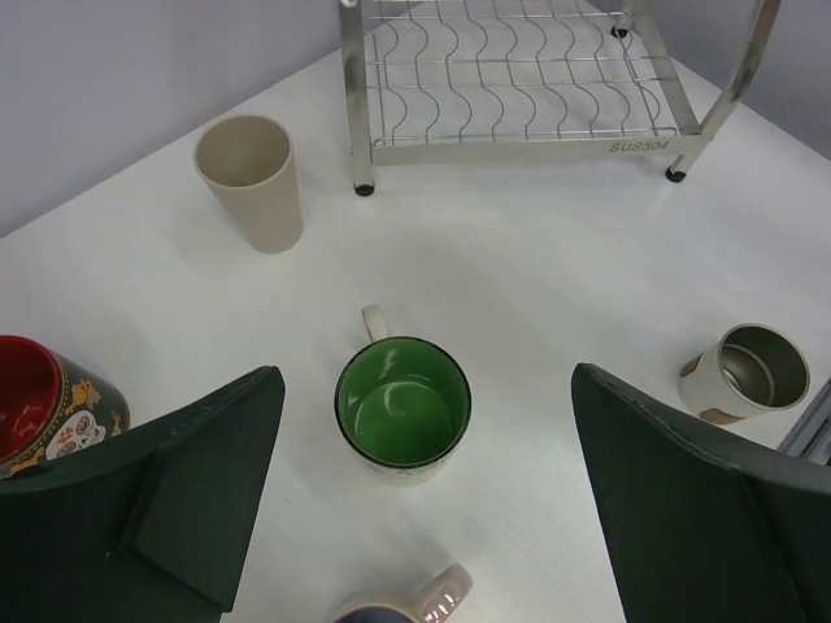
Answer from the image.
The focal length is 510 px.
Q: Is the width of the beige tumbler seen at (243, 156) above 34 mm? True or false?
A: True.
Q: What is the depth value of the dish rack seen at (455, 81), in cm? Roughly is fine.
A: Around 67 cm.
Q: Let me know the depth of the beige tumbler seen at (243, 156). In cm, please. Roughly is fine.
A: Around 50 cm.
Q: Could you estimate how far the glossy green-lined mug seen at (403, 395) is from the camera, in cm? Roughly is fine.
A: Around 48 cm.
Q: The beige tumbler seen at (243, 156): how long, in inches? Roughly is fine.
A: Around 5 in.
